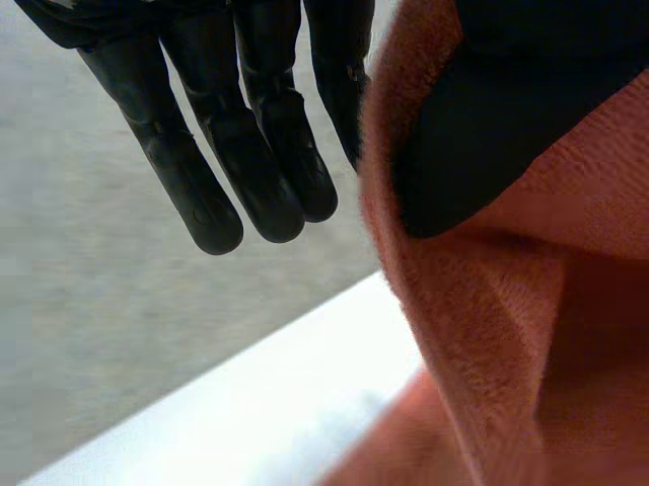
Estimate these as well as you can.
est. distance the surface at 23,65 to the surface at 266,278: 38 centimeters
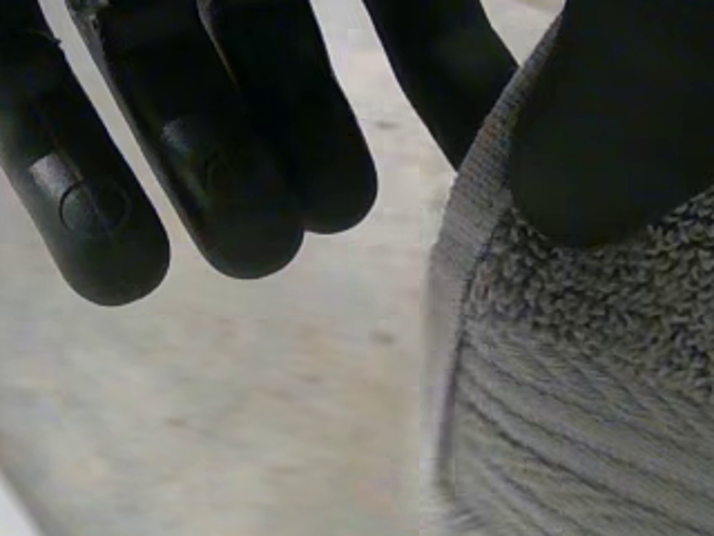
est. distance the surface at 239,322 to the surface at 7,349: 26 centimeters
